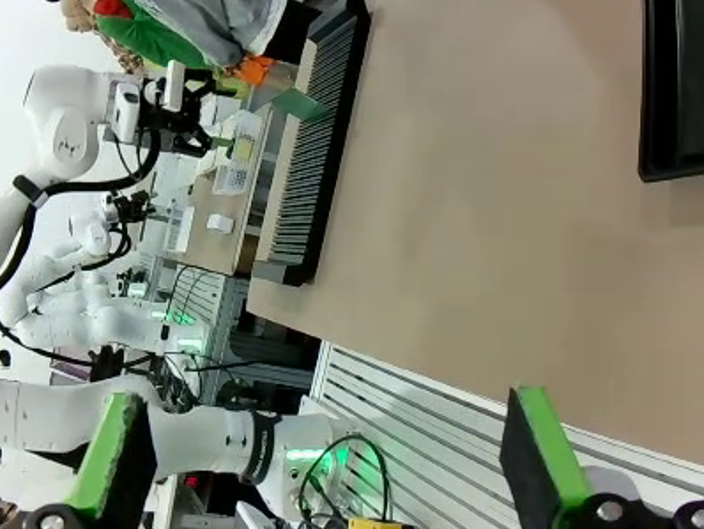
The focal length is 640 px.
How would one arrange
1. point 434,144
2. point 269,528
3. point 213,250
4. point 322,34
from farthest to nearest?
point 213,250, point 269,528, point 322,34, point 434,144

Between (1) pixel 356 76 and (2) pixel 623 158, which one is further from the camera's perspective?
(1) pixel 356 76

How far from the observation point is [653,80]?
39.8 centimetres

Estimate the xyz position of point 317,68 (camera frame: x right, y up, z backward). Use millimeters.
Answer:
(-60, 354, -1110)

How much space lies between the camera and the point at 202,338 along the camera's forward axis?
7.275 ft

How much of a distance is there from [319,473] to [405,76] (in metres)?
0.664

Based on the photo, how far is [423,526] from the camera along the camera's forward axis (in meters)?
0.821

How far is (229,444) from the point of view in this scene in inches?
40.51

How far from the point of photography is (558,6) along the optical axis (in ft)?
1.837

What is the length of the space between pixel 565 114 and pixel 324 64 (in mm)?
629

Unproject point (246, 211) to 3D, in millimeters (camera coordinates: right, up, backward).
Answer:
(-350, 176, -2095)

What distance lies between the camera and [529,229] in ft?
1.796

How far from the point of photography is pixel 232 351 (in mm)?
2212

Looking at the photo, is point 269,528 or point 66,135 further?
point 269,528

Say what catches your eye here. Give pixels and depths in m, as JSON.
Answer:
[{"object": "PCB", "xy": [301, 103], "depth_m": 1.038}]

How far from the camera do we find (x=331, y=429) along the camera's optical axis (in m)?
1.102

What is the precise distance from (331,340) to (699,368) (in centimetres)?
56.0

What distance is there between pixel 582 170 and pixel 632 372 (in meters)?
0.175
